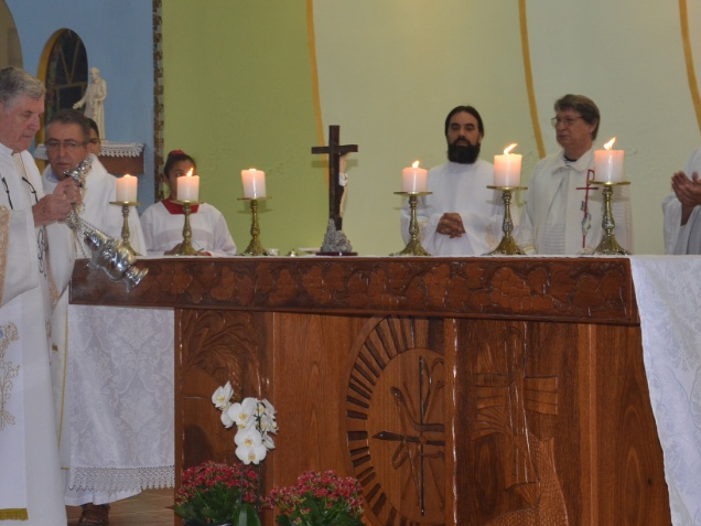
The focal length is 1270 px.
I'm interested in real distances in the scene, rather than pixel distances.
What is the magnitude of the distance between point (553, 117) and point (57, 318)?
2604 mm

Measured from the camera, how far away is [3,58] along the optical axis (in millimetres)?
13804

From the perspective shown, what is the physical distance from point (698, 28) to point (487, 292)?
99.1 inches

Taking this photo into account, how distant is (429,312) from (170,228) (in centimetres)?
425

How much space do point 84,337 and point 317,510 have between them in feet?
6.25

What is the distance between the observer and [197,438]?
15.8 feet

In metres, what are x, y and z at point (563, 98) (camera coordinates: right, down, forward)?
(0.90, -0.69, 5.31)

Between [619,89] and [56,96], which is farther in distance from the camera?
[56,96]

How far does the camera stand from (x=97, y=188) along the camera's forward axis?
606 cm

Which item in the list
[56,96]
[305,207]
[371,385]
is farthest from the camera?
[56,96]

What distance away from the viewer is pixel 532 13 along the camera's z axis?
6.36 metres

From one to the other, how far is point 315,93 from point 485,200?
2.21 m

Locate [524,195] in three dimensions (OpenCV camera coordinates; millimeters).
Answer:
(897, -347, 6536)

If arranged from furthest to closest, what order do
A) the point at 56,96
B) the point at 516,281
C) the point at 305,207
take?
the point at 56,96 > the point at 305,207 > the point at 516,281

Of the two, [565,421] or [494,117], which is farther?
[494,117]

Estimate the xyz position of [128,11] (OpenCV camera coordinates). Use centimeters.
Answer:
(-169, -191, 959)

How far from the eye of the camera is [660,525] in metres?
3.52

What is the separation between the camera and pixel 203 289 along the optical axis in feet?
15.2

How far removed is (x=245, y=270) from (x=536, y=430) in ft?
4.19

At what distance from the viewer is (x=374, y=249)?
7519 mm

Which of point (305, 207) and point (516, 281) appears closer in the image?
point (516, 281)

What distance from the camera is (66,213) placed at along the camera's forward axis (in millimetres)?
4710

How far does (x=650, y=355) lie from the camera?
130 inches
